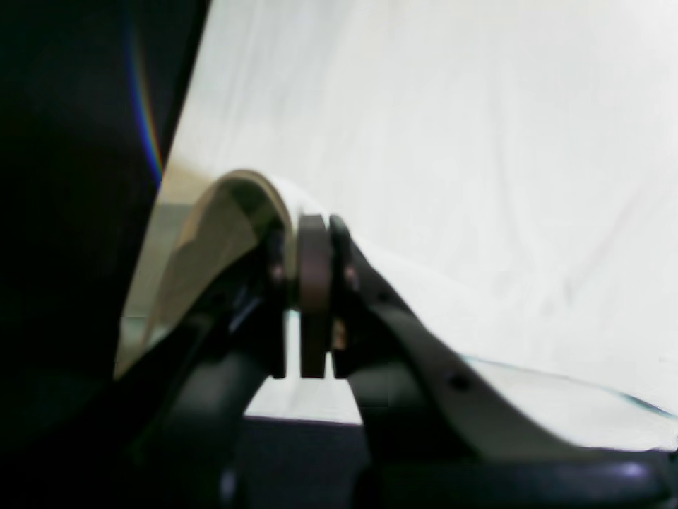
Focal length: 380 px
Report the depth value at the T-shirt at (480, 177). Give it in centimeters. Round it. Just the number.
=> 22
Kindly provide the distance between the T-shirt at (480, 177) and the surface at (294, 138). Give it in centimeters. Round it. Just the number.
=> 11
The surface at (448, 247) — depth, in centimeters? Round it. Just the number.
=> 21
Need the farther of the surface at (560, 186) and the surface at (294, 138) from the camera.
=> surface at (560, 186)
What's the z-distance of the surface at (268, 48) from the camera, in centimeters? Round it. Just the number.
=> 16
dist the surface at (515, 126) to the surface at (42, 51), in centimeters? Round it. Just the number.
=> 23
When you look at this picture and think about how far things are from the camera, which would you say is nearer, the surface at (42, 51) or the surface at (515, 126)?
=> surface at (42, 51)
